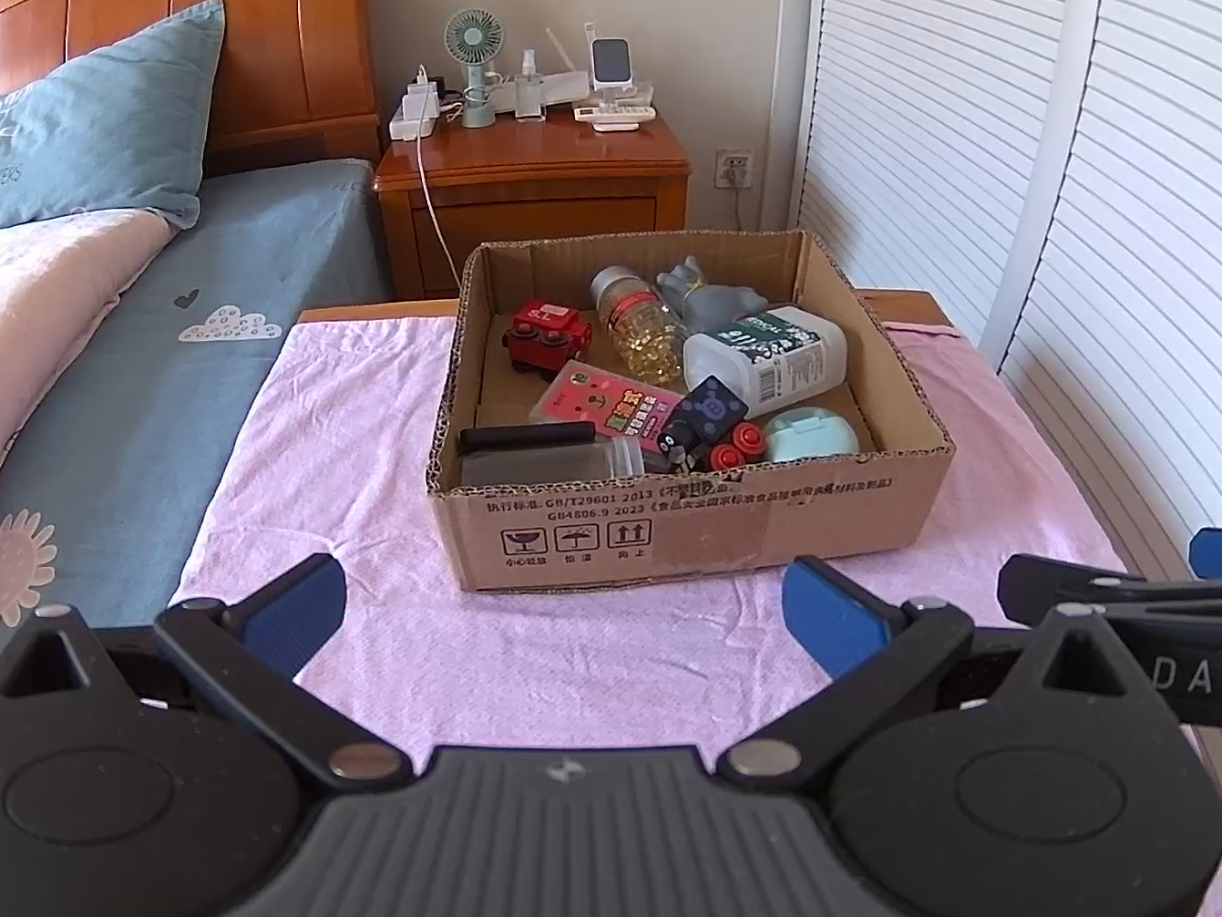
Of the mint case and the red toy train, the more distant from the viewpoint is the red toy train.
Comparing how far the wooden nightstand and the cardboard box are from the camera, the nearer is the cardboard box.
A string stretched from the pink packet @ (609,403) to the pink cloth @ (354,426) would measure one hundred seventy-two millimetres.
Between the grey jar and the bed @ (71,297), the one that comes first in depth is the grey jar.
